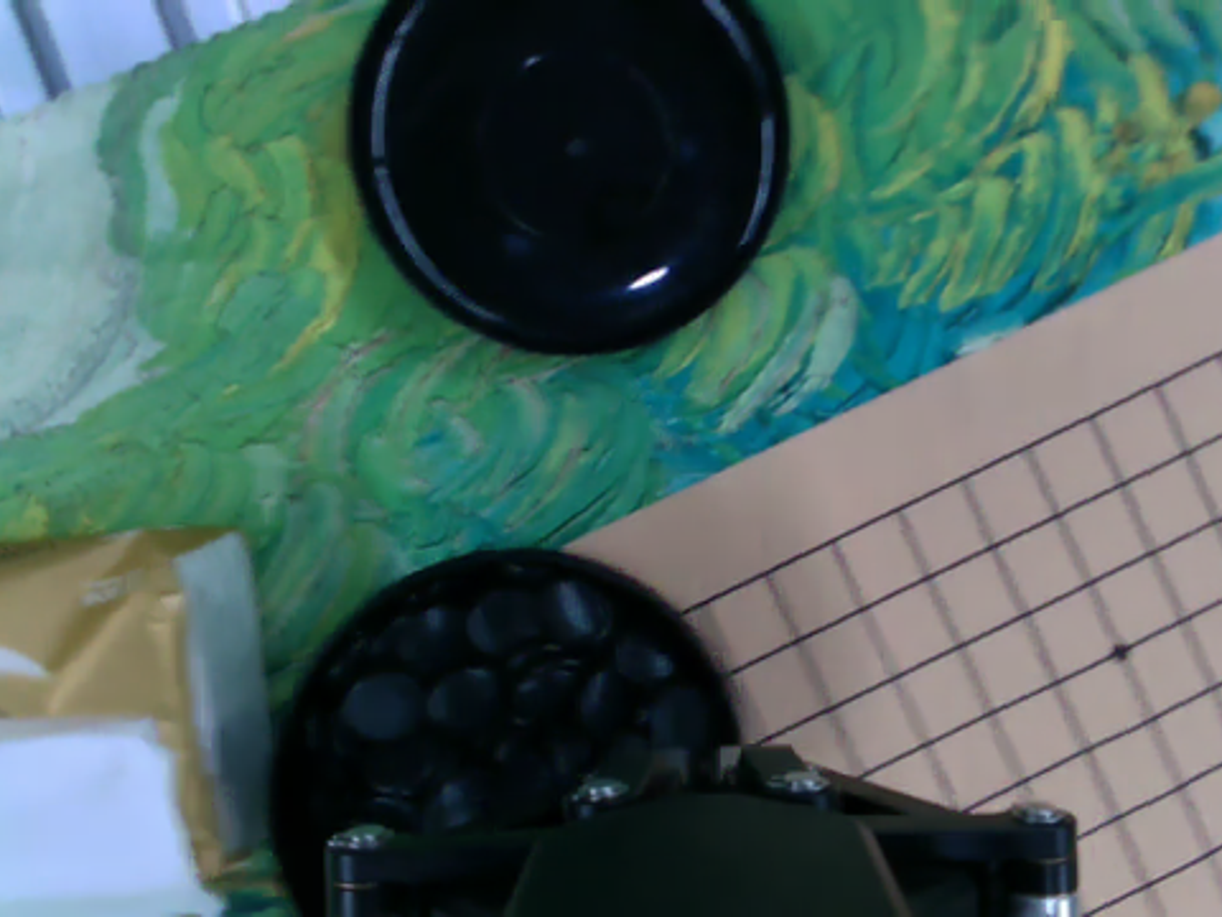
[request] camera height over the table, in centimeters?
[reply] 36.0 cm
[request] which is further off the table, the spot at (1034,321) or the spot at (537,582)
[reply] the spot at (537,582)
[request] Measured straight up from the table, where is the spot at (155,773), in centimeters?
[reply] 5.8 cm
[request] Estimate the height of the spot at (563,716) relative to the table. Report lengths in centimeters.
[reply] 3.7 cm
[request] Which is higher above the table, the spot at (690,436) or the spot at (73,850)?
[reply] the spot at (73,850)
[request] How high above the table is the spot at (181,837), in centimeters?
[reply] 5.3 cm
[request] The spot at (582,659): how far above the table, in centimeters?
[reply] 3.7 cm
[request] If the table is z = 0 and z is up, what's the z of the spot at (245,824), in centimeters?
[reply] 3.3 cm
